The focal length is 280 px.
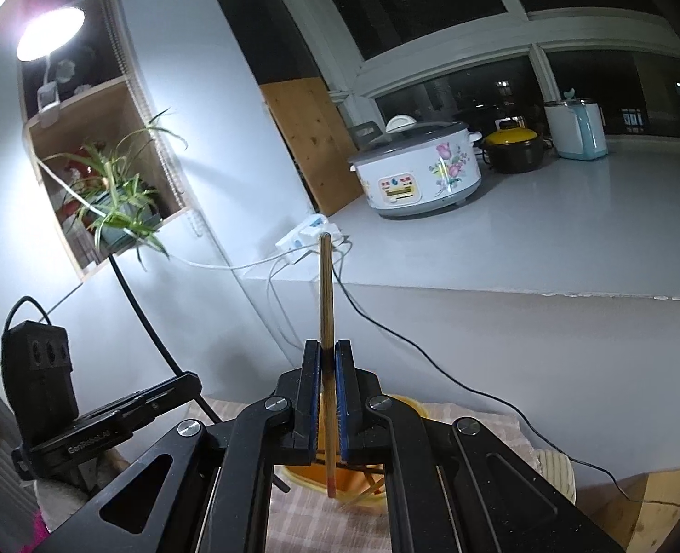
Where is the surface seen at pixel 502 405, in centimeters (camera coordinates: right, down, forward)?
(23.4, 18.3, 32.6)

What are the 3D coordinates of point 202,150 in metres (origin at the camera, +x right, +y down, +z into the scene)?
(-0.312, -0.289, 0.543)

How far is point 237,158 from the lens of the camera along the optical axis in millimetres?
614

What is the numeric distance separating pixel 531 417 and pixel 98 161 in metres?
0.899

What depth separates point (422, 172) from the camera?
0.455 meters

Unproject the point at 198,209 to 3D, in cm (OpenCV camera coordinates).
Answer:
(-31.0, -14.9, 55.7)

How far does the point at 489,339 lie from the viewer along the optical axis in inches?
11.68

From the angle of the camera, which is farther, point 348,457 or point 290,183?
point 290,183

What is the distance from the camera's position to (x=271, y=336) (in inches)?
28.22

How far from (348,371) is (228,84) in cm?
76.6

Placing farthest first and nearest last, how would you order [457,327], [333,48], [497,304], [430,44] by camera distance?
1. [333,48]
2. [430,44]
3. [457,327]
4. [497,304]

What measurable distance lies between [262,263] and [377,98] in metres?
0.789

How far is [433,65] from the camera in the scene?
2.300ft

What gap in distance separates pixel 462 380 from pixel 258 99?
0.795 metres

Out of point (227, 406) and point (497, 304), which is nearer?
point (497, 304)

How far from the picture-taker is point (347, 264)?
1.512 feet

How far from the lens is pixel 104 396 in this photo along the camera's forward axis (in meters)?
0.395

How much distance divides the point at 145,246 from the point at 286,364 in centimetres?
48.1

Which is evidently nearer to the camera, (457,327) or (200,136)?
(457,327)

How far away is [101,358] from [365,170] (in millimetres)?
657

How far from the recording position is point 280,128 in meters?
0.689

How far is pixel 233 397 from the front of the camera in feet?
2.074

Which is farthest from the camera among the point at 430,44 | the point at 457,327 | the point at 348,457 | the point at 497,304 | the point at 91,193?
the point at 430,44
